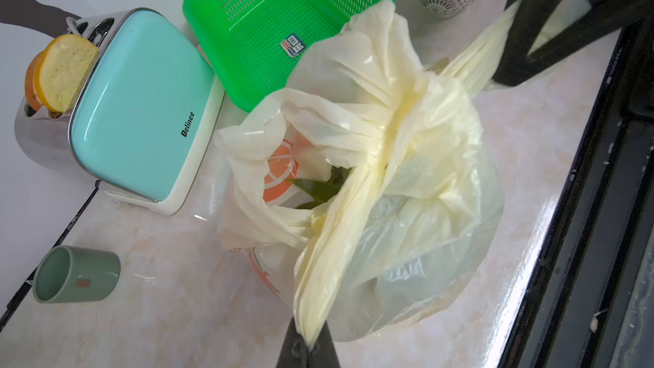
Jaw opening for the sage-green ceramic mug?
Around 8.1 cm
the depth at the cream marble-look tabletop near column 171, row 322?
Around 38.8 cm
